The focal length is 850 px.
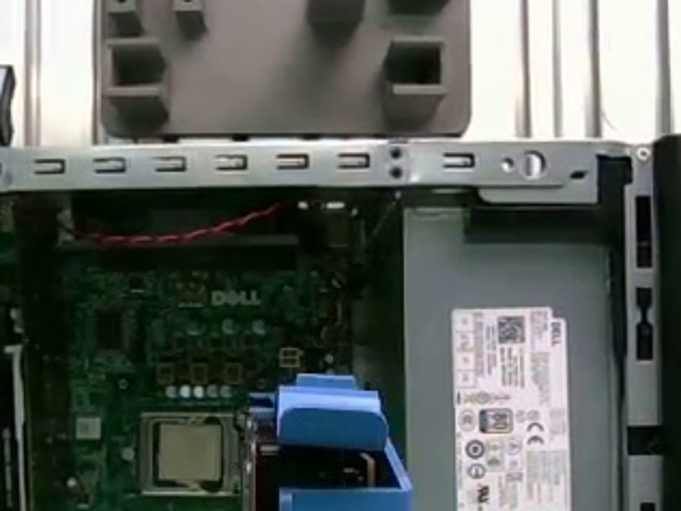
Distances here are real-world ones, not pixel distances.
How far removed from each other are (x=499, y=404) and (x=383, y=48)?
0.25m

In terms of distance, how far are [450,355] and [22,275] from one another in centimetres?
20.1

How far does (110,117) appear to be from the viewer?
18.70 inches

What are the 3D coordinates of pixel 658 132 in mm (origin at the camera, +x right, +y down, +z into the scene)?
(178, -68, 504)

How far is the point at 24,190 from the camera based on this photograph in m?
0.30

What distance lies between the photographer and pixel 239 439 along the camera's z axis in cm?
44.2

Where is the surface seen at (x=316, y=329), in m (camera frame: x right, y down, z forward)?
(-0.013, 0.040, 0.458)

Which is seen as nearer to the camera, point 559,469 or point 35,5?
point 559,469

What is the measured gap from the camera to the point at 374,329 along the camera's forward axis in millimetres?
431

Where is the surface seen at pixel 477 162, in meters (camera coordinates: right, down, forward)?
(0.049, -0.033, 0.315)

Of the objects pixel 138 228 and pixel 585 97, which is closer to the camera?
pixel 138 228

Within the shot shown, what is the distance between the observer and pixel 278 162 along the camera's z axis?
31.0 cm

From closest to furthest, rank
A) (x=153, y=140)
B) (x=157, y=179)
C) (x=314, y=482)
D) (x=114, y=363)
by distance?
(x=314, y=482), (x=157, y=179), (x=114, y=363), (x=153, y=140)

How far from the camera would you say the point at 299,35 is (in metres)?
0.49

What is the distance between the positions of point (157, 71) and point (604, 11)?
0.835 feet

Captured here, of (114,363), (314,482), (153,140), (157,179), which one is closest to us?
(314,482)

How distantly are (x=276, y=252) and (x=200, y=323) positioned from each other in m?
0.06

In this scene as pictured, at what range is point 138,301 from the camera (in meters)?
0.45

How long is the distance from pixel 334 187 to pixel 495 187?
0.190 feet

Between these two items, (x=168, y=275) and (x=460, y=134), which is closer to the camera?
(x=168, y=275)

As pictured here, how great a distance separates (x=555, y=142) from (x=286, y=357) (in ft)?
0.62

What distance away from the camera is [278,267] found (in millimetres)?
461

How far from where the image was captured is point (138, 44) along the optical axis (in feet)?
1.45
